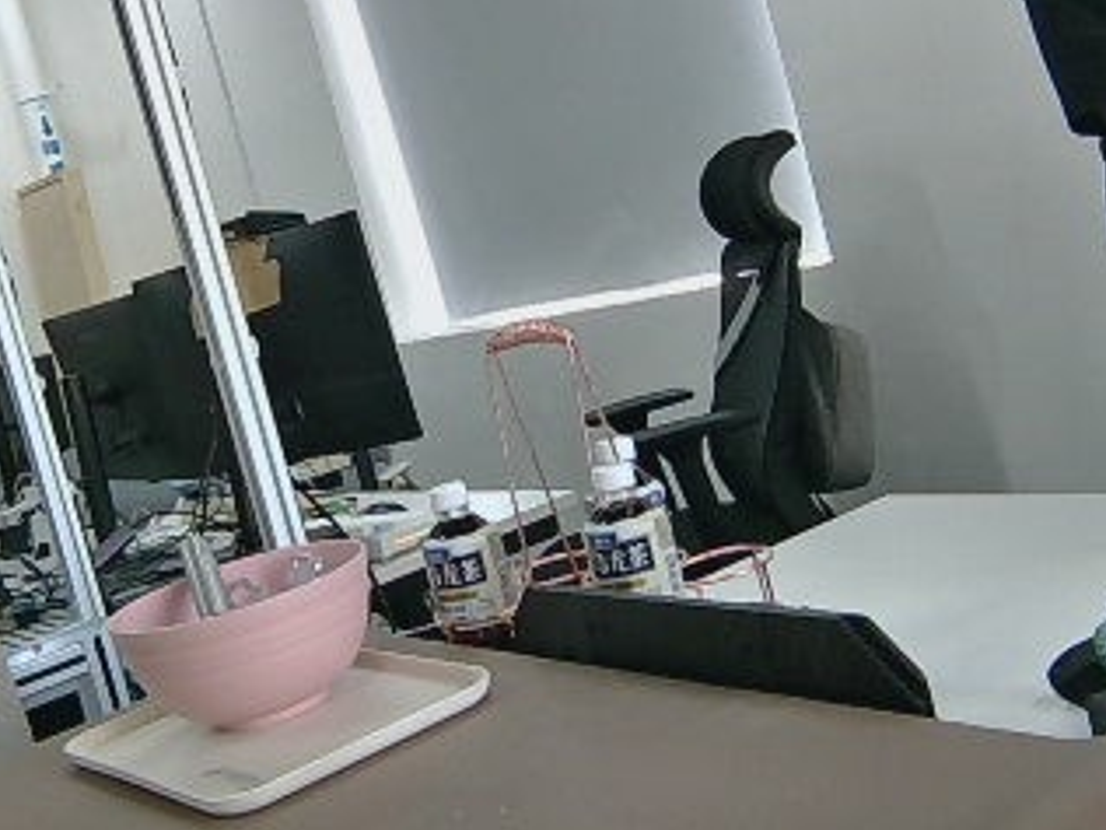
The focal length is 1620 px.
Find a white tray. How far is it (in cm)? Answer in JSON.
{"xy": [386, 698], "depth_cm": 113.9}
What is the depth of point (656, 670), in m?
1.04
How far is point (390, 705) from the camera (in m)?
1.13
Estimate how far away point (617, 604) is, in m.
1.08
